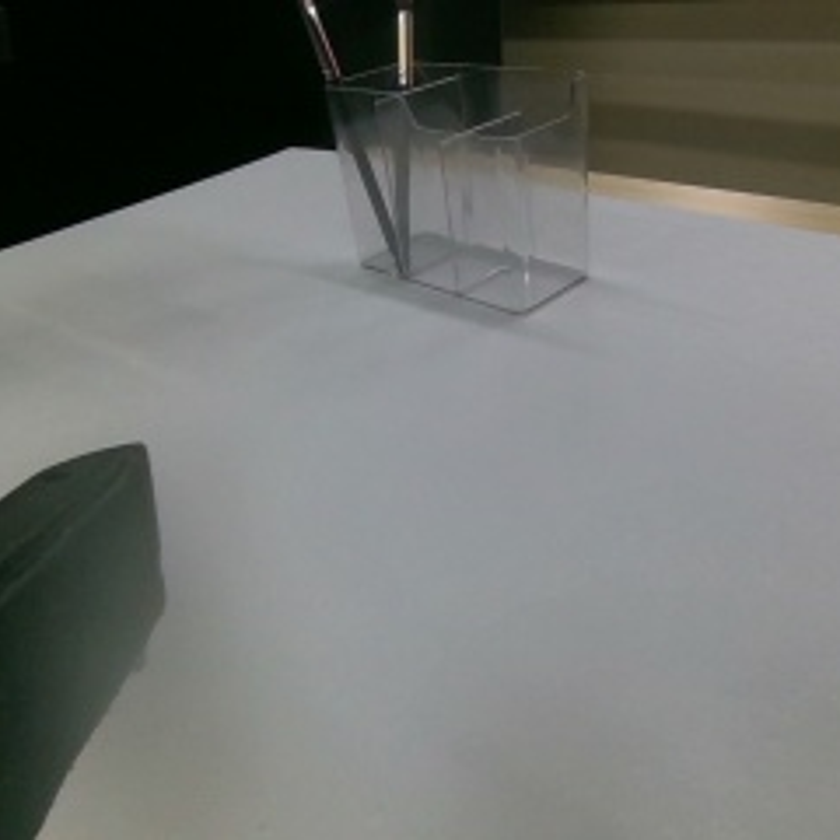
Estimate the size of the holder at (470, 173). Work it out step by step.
Real span ≈ 11.9 cm
Edges: (456, 68), (456, 292)
Span in the image = 292 − 68 = 224 px
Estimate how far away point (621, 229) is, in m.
0.45
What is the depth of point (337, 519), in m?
0.26
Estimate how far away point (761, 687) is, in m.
0.19
